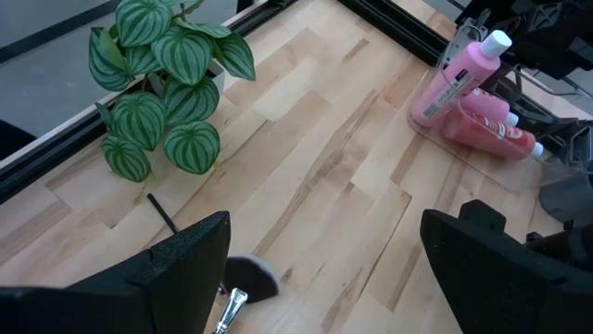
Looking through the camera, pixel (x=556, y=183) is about 459 millimetres away.
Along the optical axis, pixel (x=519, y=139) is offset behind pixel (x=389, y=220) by 68 millimetres.
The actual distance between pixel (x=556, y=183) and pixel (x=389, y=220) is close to 285 millimetres.
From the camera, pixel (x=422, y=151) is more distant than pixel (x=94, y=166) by 134 millimetres.
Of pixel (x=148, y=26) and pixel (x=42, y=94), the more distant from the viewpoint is pixel (x=42, y=94).
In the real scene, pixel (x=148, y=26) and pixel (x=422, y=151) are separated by 401 millimetres, point to point.
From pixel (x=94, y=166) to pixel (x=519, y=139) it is 600 millimetres.
